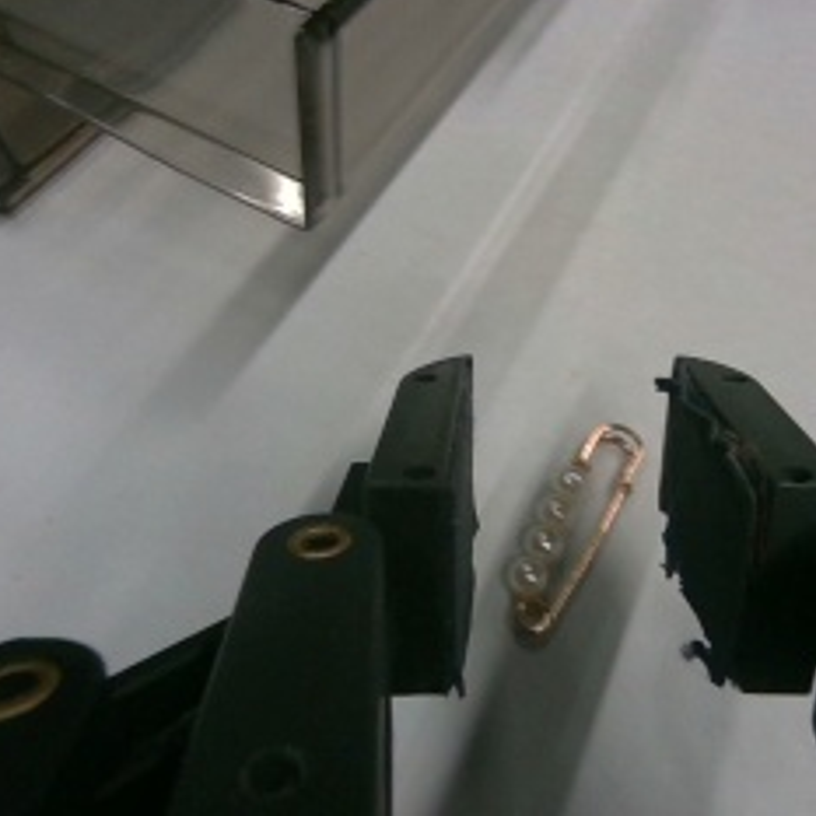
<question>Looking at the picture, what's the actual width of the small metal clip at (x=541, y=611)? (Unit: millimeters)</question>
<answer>roughly 11 millimeters</answer>
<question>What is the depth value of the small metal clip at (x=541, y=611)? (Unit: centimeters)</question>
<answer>11 centimeters.</answer>
